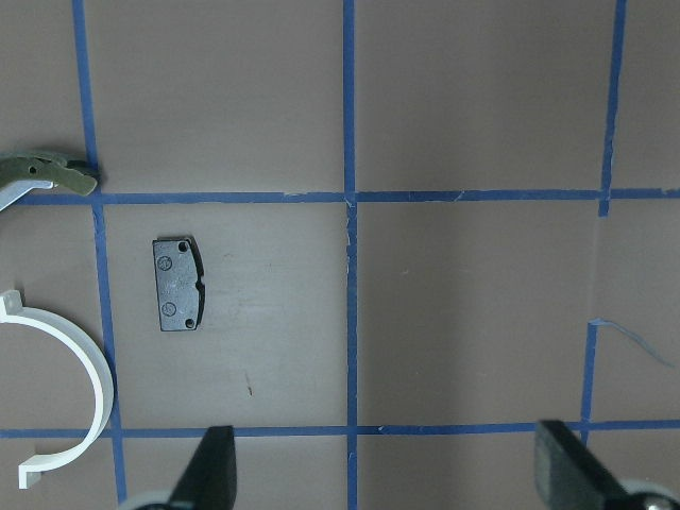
how far between the surface at (477, 117) and the surface at (604, 122) 11.9 centimeters
Could you work out the distance between the surface at (284, 187) and the surface at (112, 396)? 27.1 centimeters
Is the surface at (28, 27) less than 27 centimeters out from the lens? (Y/N) N
How much distance separates the camera from the surface at (477, 117)? 45.7 centimeters
